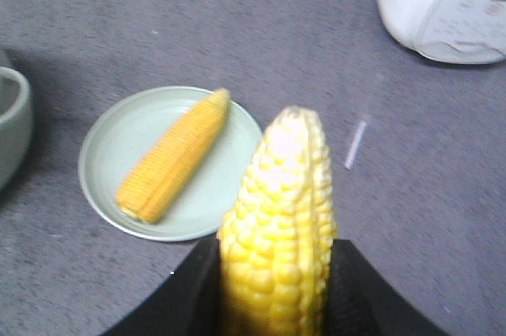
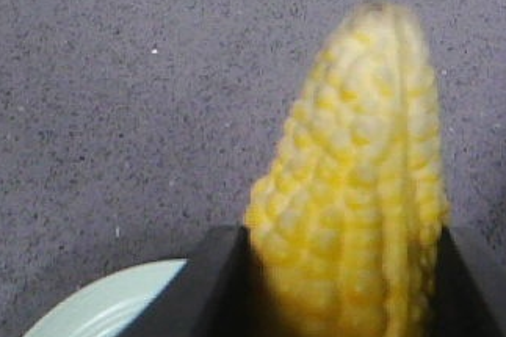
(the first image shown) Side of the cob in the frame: left.
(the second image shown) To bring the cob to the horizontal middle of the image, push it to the left.
